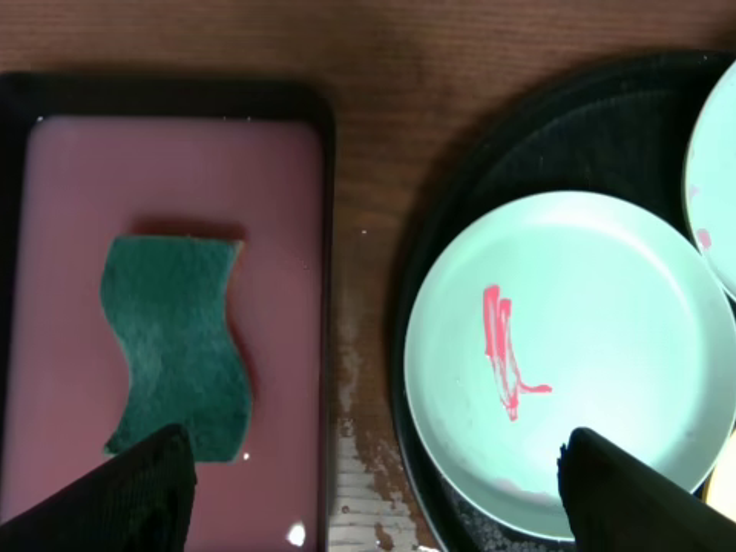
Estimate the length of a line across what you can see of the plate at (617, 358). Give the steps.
Real size ≈ 18.2 cm
Edge pixels: (415, 421), (723, 297)
Size in pixels = √((723 - 415)² + (421 - 297)²) = 332 px
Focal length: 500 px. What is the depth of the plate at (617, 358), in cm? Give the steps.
Depth = focal length × real size / size in pixels = 500 × 18.2 / 332 = 27.4 cm
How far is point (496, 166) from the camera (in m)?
0.289
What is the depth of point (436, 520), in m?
0.261
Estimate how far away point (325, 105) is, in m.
0.253
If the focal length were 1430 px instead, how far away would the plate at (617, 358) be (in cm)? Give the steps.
Depth = focal length × real size / size in pixels = 1430 × 18.2 / 332 = 78.4 cm
